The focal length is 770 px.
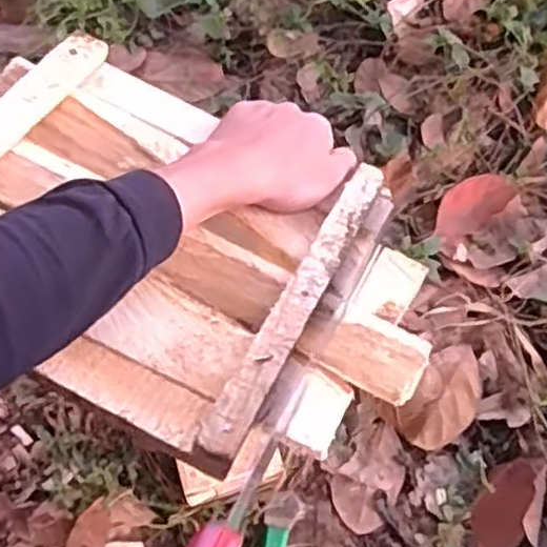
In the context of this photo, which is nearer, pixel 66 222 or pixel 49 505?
pixel 66 222

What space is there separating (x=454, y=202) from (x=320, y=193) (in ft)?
1.18

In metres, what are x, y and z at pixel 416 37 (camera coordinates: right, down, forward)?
(0.167, -0.278, 0.906)

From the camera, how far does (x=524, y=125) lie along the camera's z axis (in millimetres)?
902

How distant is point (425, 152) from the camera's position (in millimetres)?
882

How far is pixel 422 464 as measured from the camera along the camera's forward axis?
2.455 ft

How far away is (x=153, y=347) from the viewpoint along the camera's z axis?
455 millimetres

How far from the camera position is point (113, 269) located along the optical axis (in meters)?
0.42

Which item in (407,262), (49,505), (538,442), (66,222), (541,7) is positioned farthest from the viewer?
(541,7)

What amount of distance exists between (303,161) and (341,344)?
0.13 metres

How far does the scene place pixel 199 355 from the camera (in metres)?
0.46

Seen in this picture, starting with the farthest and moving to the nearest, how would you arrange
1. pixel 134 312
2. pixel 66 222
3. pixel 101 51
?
pixel 101 51 → pixel 134 312 → pixel 66 222

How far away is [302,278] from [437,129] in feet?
1.60

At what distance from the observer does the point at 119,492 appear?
707 mm

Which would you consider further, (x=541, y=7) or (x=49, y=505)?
(x=541, y=7)

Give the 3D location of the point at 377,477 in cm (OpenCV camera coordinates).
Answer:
(9.8, 19.3, 73.8)

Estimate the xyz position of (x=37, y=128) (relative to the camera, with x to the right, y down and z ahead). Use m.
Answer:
(-0.176, -0.108, 0.563)

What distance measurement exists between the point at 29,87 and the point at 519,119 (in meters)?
0.58

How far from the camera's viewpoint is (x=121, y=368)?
0.44 m

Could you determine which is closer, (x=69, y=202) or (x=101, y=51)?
(x=69, y=202)

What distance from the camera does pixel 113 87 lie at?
0.59 meters

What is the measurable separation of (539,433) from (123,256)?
0.51 metres

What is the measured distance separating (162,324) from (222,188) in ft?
0.32
